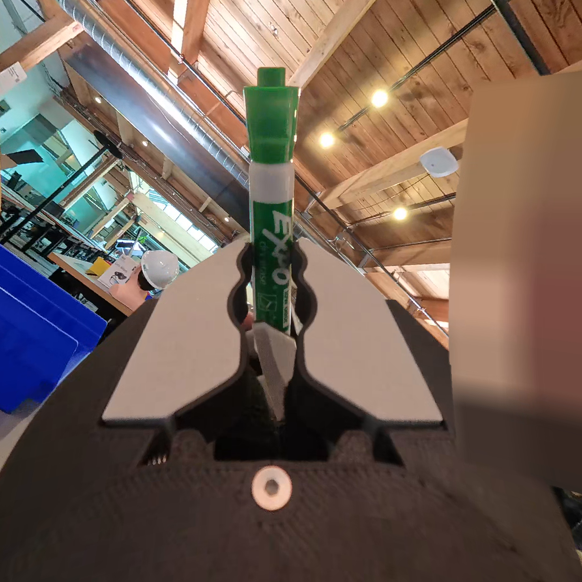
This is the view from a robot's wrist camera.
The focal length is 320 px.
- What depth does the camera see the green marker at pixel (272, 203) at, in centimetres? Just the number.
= 11.8
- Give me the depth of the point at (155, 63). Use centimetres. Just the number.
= 359.0
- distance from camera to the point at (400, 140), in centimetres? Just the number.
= 313.3
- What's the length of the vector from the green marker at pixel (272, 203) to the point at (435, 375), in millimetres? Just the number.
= 78
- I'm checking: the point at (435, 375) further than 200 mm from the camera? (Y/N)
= N
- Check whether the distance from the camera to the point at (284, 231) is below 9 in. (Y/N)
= Y
